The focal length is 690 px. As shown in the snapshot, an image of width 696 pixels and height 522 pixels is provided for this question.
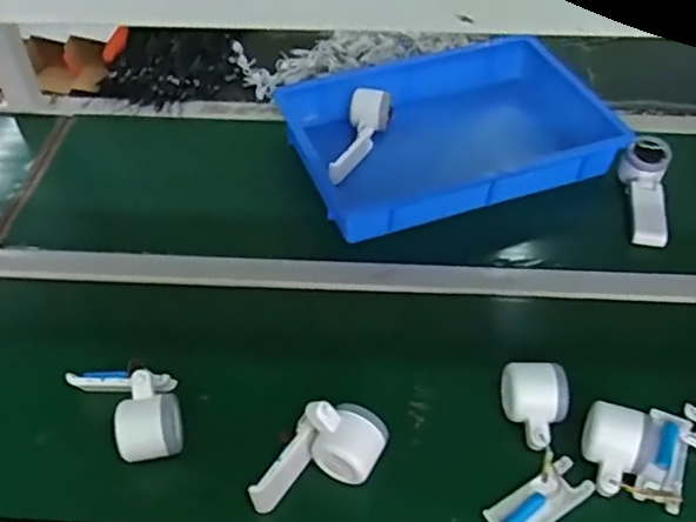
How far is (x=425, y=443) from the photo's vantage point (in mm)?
693

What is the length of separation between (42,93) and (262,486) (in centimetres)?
78.4

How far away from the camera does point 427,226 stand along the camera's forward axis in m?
0.935

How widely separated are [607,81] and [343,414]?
98.2 cm

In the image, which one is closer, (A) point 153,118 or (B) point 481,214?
(B) point 481,214

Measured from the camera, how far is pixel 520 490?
641 mm

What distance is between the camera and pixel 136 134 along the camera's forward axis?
1.051 metres

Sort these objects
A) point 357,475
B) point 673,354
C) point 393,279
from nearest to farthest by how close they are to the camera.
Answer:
point 357,475, point 673,354, point 393,279

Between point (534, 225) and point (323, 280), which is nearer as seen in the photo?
point (323, 280)

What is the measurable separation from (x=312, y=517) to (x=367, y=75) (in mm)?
647

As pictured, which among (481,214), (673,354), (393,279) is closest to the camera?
(673,354)

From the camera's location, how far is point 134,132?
105.7 cm

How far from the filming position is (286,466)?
2.100 feet

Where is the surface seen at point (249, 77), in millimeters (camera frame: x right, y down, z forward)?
(-161, -302, 1139)

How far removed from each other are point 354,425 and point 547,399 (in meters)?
0.189

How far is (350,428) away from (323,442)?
0.093 feet

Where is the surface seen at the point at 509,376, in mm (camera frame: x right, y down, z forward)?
(161, 115, 690)

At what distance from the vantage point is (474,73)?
108.5 centimetres

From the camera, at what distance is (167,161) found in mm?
1023

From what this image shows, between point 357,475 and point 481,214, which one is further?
point 481,214

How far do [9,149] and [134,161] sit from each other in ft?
0.739

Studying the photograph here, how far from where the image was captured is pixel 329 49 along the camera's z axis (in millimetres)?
1124

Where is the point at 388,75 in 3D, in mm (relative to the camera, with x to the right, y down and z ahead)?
(60, -275, 1028)
